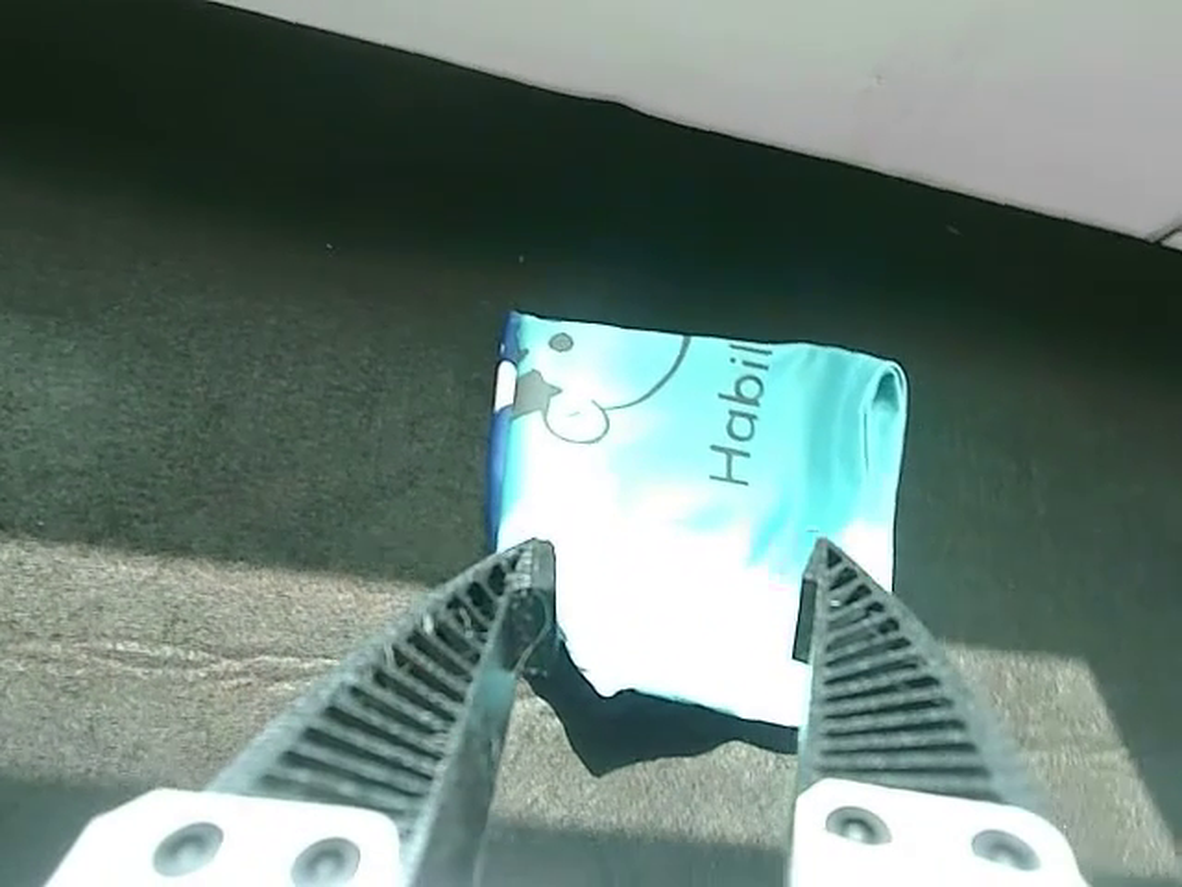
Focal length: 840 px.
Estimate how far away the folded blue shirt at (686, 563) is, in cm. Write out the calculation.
Real span ≈ 18.0 cm
Opposite edges: (671, 757), (705, 337)
Span in pixels = sqrt((705 - 671)^2 + (757 - 337)^2) = 421 px
Distance = focal length * real span / span in pixels = 840 * 18.0 / 421 = 35.9 cm
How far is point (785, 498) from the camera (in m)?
0.357
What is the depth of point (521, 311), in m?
0.403
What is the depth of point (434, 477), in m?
0.365
